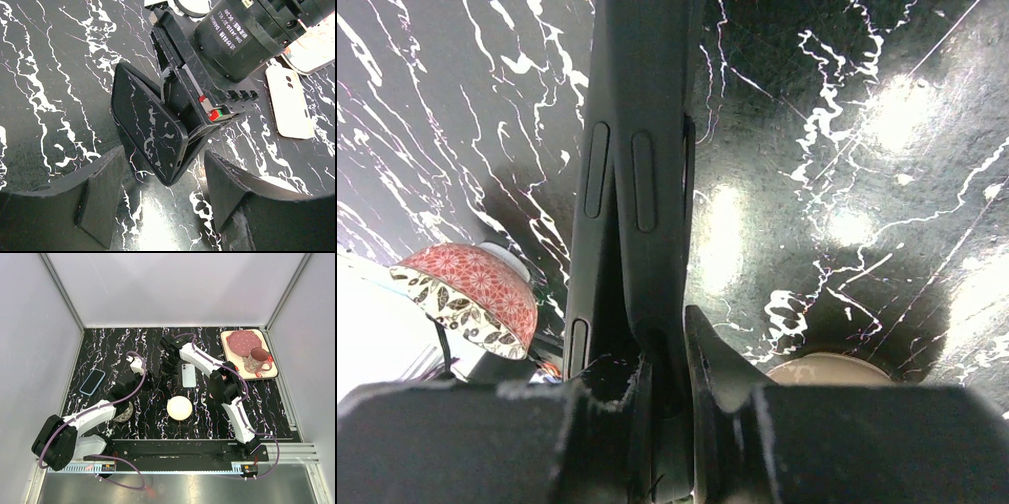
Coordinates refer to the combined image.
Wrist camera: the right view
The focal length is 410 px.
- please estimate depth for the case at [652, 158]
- 0.071 m
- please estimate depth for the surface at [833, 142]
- 0.146 m
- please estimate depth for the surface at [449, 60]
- 0.194 m
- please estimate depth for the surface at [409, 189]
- 0.315 m
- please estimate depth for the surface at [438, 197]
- 0.306 m
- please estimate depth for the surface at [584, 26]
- 0.152 m
